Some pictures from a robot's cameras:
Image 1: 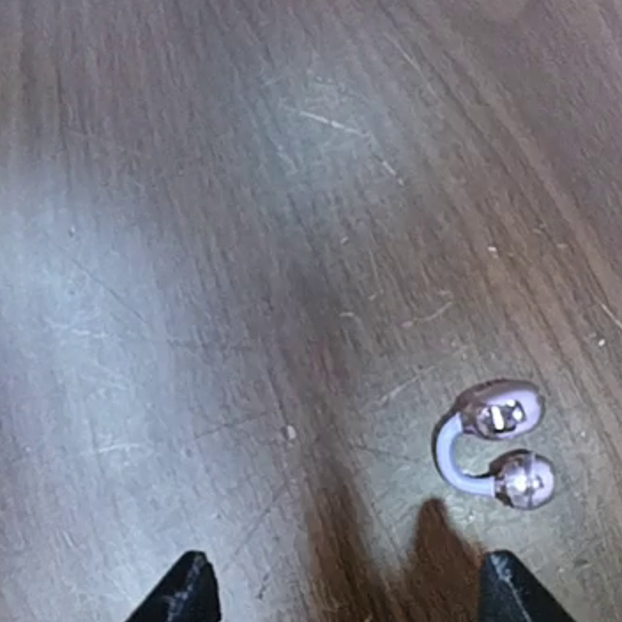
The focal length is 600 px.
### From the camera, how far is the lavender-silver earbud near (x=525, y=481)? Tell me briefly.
It's 13.0 cm away.

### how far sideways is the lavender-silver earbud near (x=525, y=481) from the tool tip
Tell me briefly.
4.3 cm to the right, roughly.

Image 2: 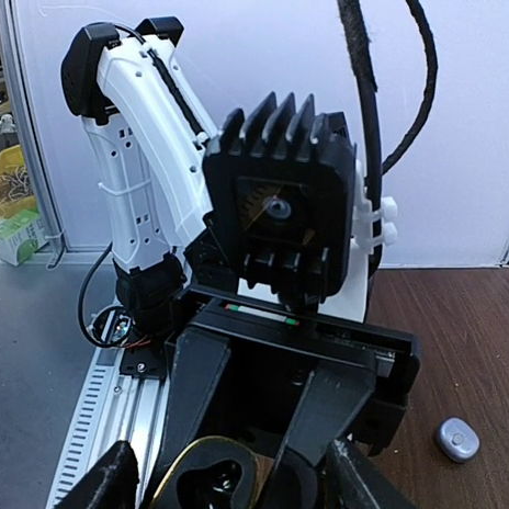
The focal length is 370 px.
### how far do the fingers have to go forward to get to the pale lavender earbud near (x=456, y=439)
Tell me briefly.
The pale lavender earbud near (x=456, y=439) is 18.1 cm ahead.

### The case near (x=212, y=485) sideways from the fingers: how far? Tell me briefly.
0.5 cm to the left, more or less.

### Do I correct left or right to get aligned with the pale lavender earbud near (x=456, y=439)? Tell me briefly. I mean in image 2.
Easy: right.

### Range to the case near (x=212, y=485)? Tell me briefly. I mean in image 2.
8.3 cm from the camera.

